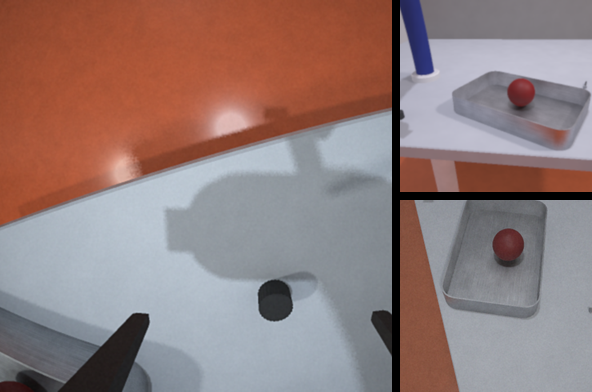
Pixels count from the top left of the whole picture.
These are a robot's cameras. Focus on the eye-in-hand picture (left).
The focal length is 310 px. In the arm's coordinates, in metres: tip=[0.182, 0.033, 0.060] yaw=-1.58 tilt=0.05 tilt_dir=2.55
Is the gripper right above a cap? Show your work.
Cap: at (274, 301)
Spot straight below the gripper: (257, 240)
Gap right in the image ≈ 0.010 m
Gap up in the image ≈ -0.031 m
Image right, in the arm's axes = (cos(yaw), sin(yaw)) = (cos(-1.58), sin(-1.58)) = (-0.009, -1.000)
Image up, in the arm's axes = (-sin(yaw), cos(yaw)) = (1.000, -0.009)
Move = gap right × image right + gap up × image up = 0.010 × (-0.009, -1.000) + (-0.031) × (1.000, -0.009) = (-0.031, -0.010) m
New position = tip + move = (0.182, 0.033) + (-0.031, -0.010) = (0.151, 0.023) m
Length of the move = √((-0.031)² + (-0.010)²) = 0.033 m
Lined up (within 0.02 m)? 0.033 ≥ 0.02, so no
